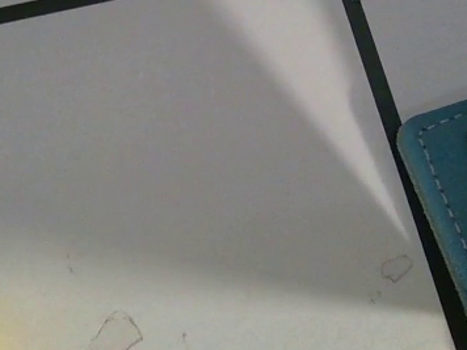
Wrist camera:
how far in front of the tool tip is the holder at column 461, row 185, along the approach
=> Approximately 1.7 centimetres
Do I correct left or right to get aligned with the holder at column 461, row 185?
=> Right
